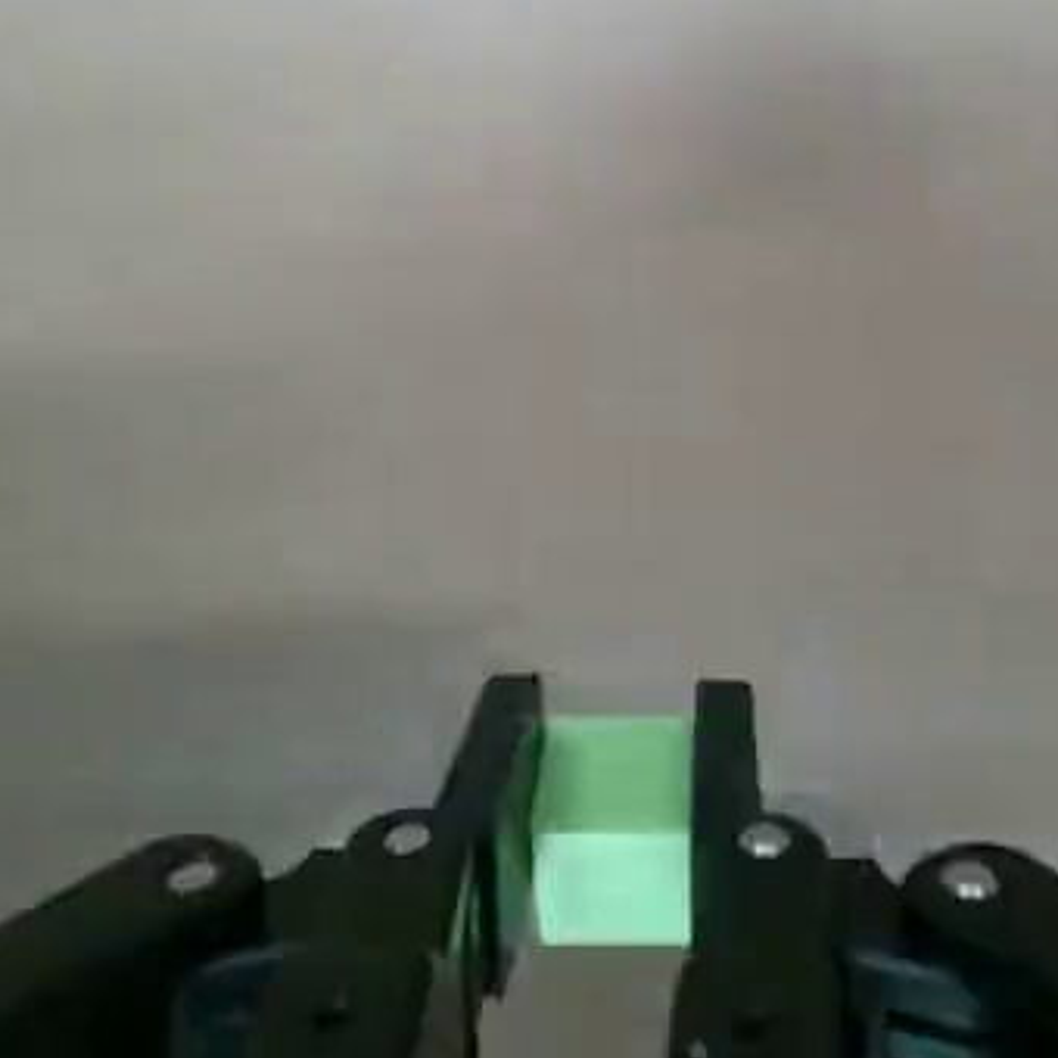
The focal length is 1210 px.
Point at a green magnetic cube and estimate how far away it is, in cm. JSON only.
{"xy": [611, 847], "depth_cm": 13.1}
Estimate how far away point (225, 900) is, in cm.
10.2
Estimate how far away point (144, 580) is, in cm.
24.1
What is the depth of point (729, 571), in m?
0.224
